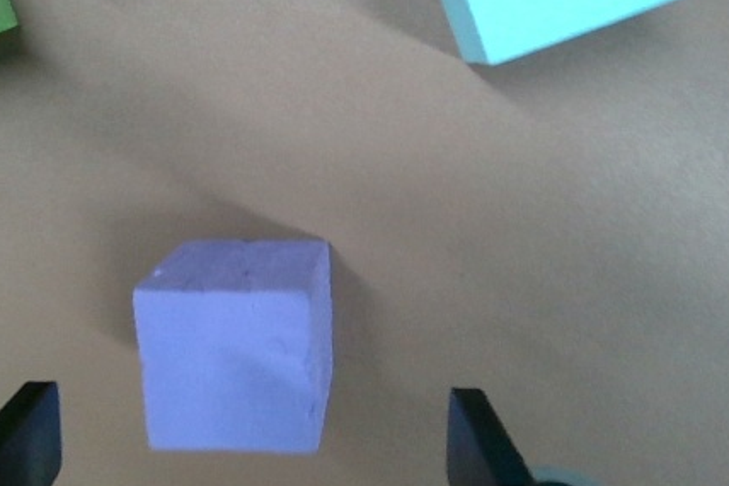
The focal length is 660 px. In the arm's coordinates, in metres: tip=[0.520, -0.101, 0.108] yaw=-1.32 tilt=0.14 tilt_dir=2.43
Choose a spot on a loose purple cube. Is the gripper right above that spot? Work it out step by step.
Loose purple cube: pixel (234, 343)
Going straight down, the gripper lands at: (283, 333)
Error right in the image ≈ -0.017 m
Error up in the image ≈ -0.004 m
Image right, in the arm's axes = (cos(yaw), sin(yaw)) = (cos(-1.32), sin(-1.32)) = (0.248, -0.969)
Image up, in the arm's axes = (-sin(yaw), cos(yaw)) = (0.969, 0.248)
Move = error right · image right + error up · image up = -0.017 · (0.248, -0.969) + (-0.004) · (0.969, 0.248) = (-0.008, 0.015) m
Target = tip + move = (0.520, -0.101) + (-0.008, 0.015) = (0.512, -0.086) m
Distance to move = √((-0.008)² + 0.015²) = 0.017 m
Lined up (within 0.02 m)? 0.017 < 0.02, so yes
